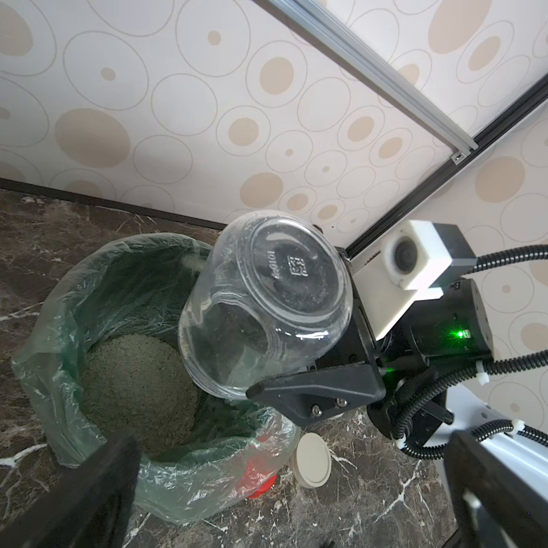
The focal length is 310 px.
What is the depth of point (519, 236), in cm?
71.7
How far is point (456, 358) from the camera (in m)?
0.261
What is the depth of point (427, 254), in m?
0.174
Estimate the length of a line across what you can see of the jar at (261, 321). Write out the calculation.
True span: about 11.4 cm
Opposite edges: (221, 397), (313, 227)
Span in the image = sqrt((313 - 221)^2 + (397 - 227)^2) = 193 px
